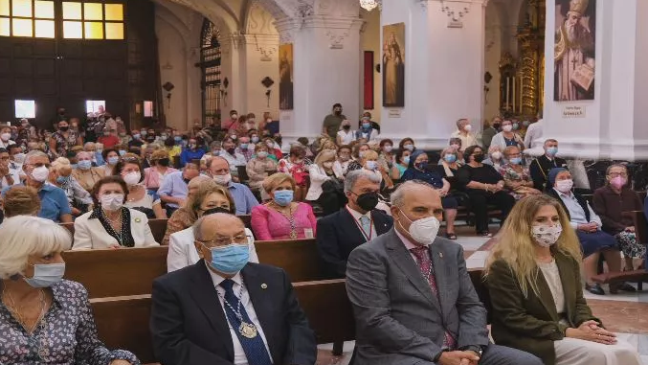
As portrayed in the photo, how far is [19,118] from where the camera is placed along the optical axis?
2538 cm

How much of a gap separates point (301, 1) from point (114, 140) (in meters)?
5.15

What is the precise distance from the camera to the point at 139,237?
227 inches

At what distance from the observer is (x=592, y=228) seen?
7369 millimetres

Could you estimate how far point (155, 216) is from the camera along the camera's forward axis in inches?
298

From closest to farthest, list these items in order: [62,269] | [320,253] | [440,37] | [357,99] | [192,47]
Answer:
1. [62,269]
2. [320,253]
3. [440,37]
4. [357,99]
5. [192,47]

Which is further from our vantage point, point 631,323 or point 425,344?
point 631,323

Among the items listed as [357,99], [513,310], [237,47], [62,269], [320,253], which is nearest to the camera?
[62,269]

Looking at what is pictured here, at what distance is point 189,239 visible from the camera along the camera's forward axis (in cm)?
467

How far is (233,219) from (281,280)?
338 mm

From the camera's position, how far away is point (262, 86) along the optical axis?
2339cm

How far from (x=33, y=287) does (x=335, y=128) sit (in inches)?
603

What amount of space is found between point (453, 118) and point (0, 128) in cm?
1046

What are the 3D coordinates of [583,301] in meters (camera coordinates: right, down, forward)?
(1.25, 0.57, 4.02)

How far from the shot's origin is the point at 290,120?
65.4 ft

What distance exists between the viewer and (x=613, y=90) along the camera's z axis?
10833 mm

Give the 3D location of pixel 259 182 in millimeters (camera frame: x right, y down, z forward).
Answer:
(-836, -1, 11101)

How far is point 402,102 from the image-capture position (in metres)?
15.6

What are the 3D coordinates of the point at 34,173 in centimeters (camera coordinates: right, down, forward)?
(-247, -8, 734)

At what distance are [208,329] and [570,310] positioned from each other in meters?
1.74

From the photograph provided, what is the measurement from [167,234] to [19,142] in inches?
516

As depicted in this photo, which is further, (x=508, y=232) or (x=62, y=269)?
(x=508, y=232)

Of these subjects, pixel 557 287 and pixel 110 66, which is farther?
pixel 110 66
